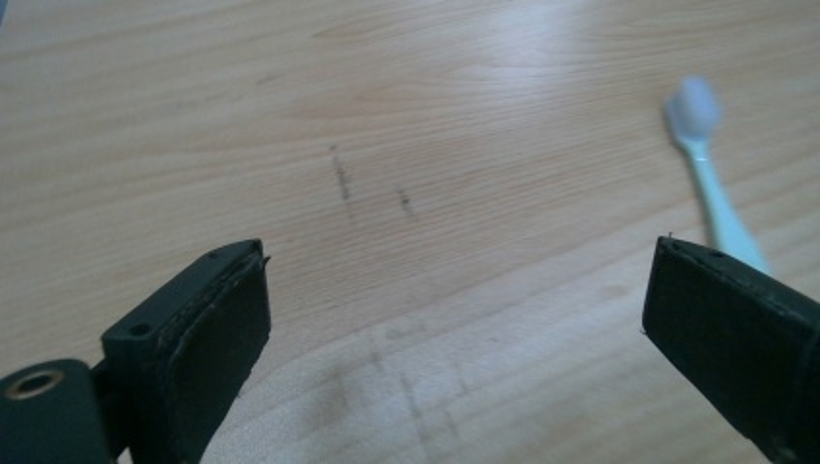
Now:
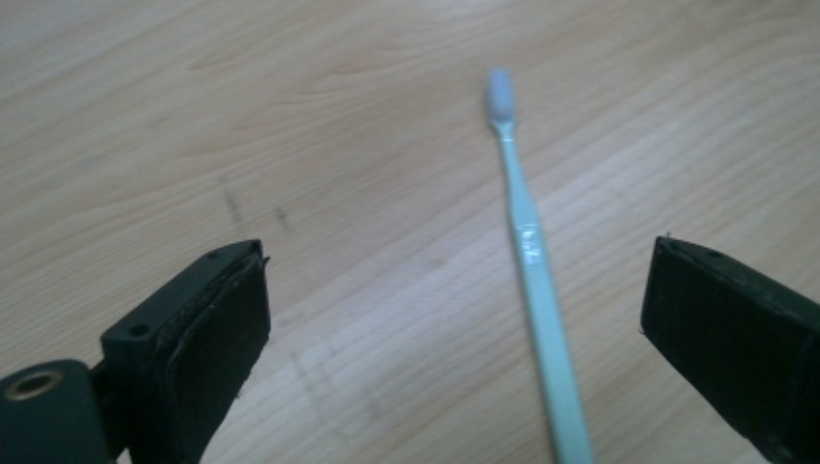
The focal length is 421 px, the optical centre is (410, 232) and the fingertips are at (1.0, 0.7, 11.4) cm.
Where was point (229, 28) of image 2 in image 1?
[362, 6]
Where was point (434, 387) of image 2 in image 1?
out of view
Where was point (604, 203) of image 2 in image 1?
out of view
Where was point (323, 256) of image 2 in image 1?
[457, 257]
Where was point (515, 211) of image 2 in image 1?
[723, 242]
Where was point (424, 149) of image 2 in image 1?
[591, 156]
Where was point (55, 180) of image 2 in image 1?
[131, 119]
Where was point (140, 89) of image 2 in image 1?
[251, 47]
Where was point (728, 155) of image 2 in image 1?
out of view
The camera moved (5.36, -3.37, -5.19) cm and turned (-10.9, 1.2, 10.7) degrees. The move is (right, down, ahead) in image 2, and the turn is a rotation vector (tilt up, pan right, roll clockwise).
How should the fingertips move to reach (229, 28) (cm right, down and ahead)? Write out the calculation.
Match in image 1: (362, 6)
Lens distortion: small
Corrected for the turn = (362, 6) rotated by (10.9, -1.2, -10.7) degrees = (291, -95)
Shift in y = -95 − 28 = -123 px
Pixels from centre = -95 − 232 = -327 px
Depth = (focal length × move down − pixels from centre × move ahead) / shift = (421 × (-3.37) − (-327) × (-5.19)) / (-123) = (-1418.77 − 1697.13) / (-123) = -3115.9 / (-123) = 25.3 cm
Right of the camera ≈ -11.0 cm
Down from the camera ≈ -12.5 cm
From the fingertips = (right, down, depth) − fingertips = (-11.0, -12.5, 25.3) − (1.0, 0.7, 11.4) = (-12.0, -13.2, 13.9) cm
Between the fingers? no
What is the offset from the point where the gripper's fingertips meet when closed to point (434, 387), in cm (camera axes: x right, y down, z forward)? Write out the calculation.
Match in image 1: out of view, so can't triangulate
Estimated depth ≈ 17.4 cm
Right of the camera = (x − centre x) × depth / focal length = (434 − 410) × 17.4 / 421 = 1.0 cm
Down from the camera = (y − centre y) × depth / focal length = (387 − 232) × 17.4 / 421 = 6.4 cm
From the fingertips = (right, down, depth) − fingertips = (1.0, 6.4, 17.4) − (1.0, 0.7, 11.4) = (0.0, 5.7, 6.0) cm
Between the fingers? no
